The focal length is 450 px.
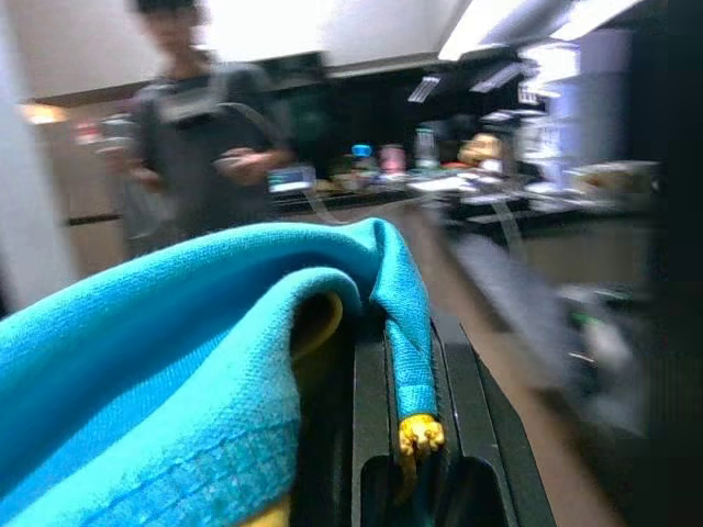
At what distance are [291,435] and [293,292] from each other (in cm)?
2.1

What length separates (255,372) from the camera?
0.202 feet

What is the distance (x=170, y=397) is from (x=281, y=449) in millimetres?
19

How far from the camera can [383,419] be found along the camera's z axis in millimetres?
66

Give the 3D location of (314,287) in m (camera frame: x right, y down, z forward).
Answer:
(-0.006, 0.005, 0.073)

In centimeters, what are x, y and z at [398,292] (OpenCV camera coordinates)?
(0.8, 0.6, 8.0)

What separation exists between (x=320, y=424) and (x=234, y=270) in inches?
1.13

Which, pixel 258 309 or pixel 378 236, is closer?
pixel 258 309

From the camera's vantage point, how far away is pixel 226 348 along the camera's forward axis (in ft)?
0.215

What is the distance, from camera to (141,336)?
0.073 metres

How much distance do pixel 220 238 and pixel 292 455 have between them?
3.8 centimetres

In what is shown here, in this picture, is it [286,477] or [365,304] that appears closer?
[286,477]

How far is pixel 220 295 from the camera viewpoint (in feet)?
0.250

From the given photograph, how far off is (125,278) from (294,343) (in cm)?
2.9

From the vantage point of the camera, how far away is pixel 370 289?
8.8 centimetres

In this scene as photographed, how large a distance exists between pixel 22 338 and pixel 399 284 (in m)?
0.060

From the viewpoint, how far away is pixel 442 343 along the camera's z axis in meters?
0.081

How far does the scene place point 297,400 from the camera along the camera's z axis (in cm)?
6.3

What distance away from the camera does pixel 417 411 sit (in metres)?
0.067

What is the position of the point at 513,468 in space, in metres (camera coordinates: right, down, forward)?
(0.023, 0.029, 0.062)
